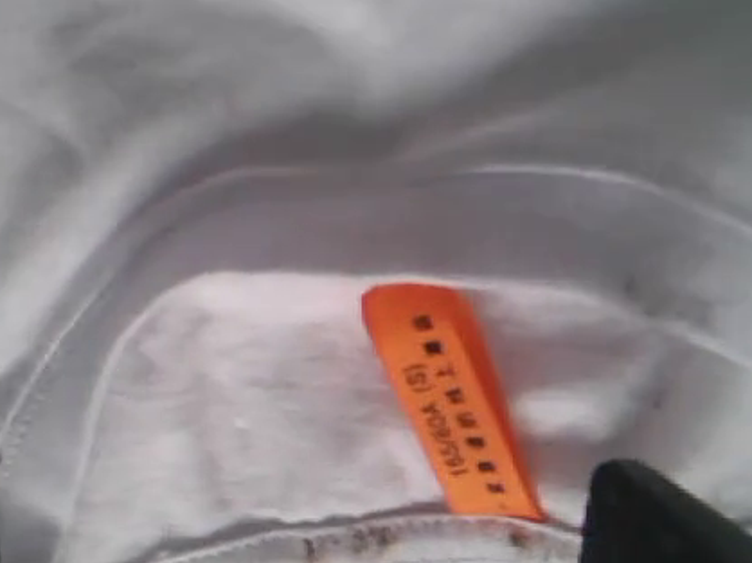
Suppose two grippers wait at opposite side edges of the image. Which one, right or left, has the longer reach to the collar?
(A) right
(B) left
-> A
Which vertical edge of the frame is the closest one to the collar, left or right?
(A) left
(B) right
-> A
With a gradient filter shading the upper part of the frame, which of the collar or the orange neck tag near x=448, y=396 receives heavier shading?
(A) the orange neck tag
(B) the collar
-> B
